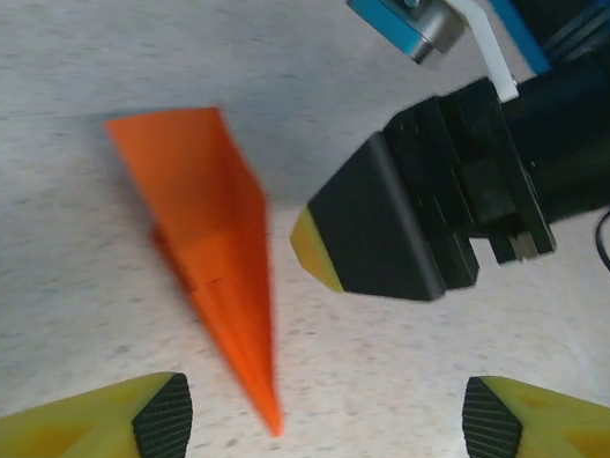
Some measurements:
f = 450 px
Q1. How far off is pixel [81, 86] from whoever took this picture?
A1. 0.280 metres

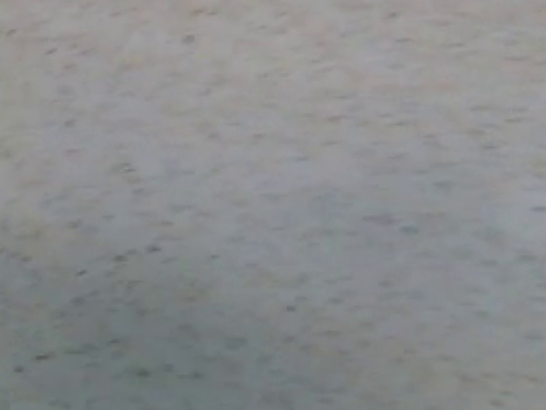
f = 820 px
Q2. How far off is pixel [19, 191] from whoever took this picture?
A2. 0.309 metres

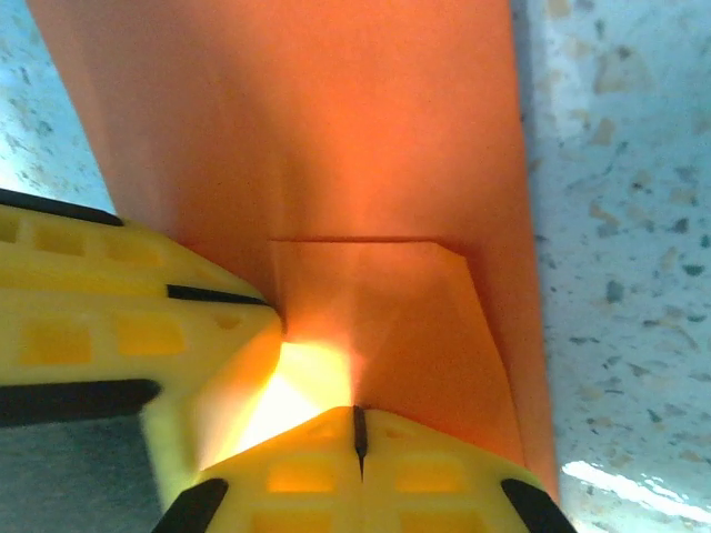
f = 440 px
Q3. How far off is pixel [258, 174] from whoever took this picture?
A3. 0.078 metres

